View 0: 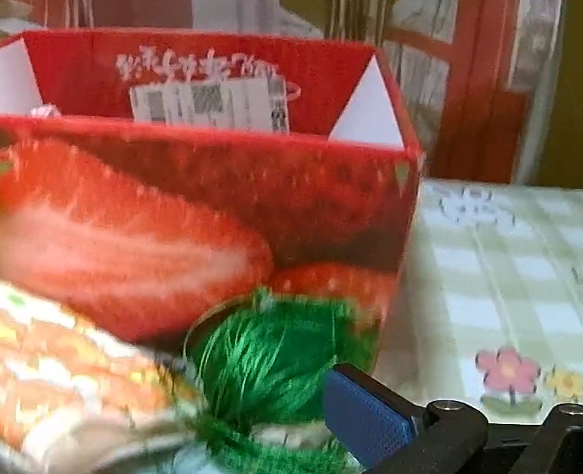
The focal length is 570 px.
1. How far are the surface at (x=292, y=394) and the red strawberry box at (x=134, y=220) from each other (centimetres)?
10.6
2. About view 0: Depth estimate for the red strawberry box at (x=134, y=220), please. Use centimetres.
25.6
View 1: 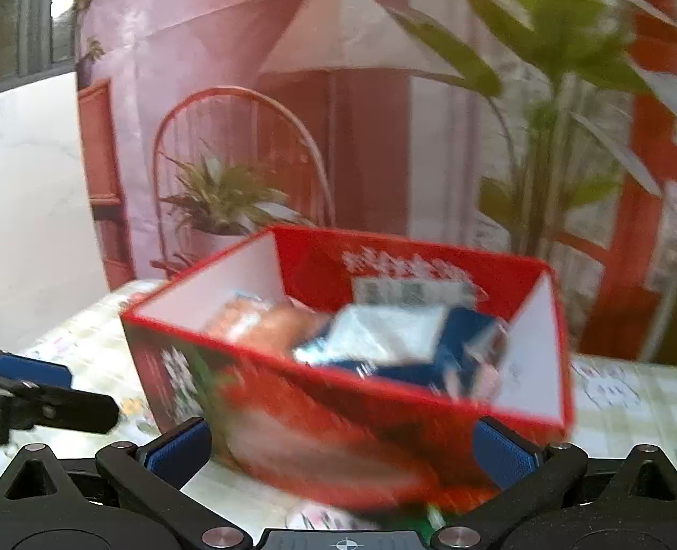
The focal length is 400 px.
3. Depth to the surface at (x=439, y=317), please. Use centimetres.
30.0
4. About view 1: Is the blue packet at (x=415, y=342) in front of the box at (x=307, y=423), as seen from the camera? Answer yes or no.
No
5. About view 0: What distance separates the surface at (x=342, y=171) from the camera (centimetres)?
23.7
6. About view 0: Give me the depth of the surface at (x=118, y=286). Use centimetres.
27.7
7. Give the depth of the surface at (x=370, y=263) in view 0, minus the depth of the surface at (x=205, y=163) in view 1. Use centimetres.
-38.6
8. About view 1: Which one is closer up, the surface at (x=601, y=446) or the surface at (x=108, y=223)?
surface at (x=601, y=446)
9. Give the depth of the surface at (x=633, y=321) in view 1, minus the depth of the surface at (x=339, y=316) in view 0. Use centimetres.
18.3
